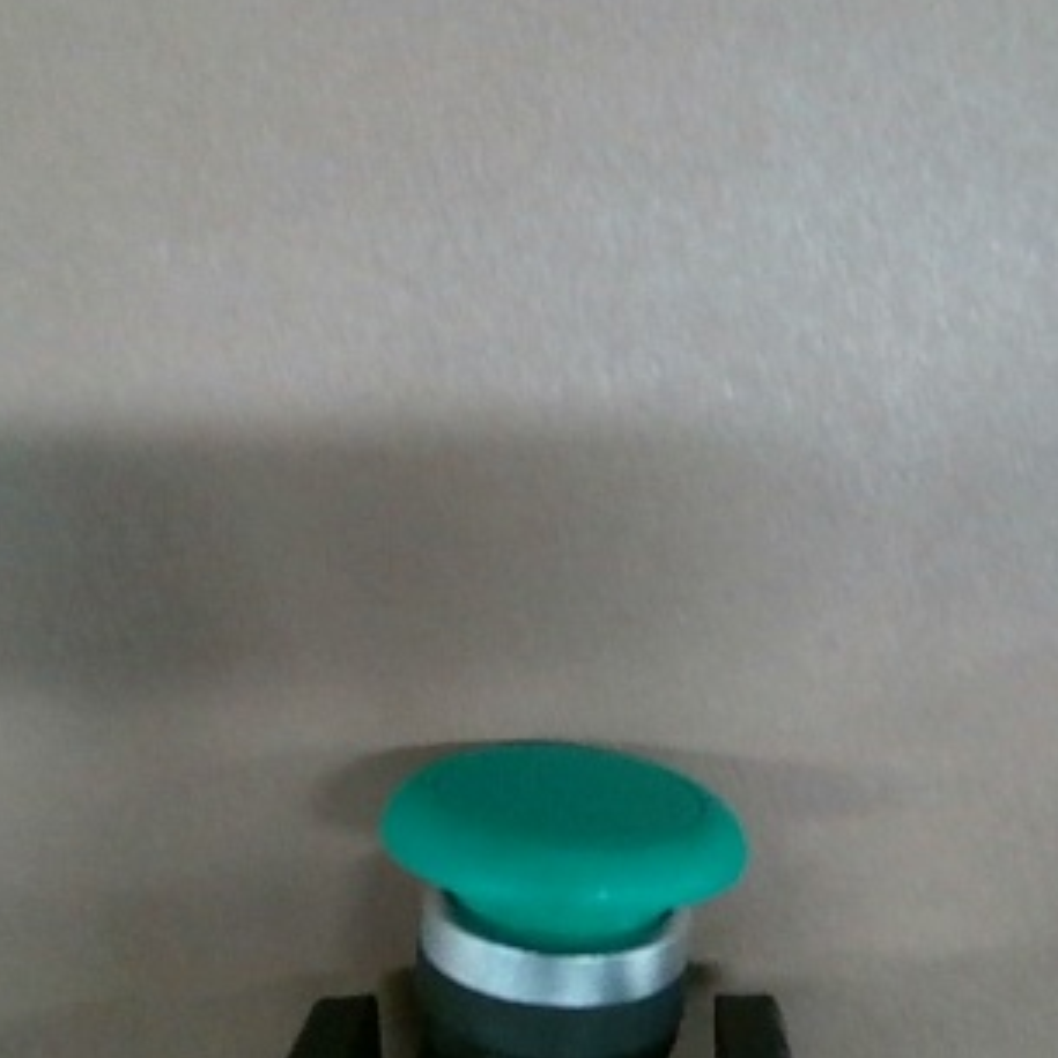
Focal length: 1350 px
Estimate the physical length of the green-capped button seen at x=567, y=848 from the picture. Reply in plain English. In real life, the green-capped button seen at x=567, y=848 is about 1.5 inches long.
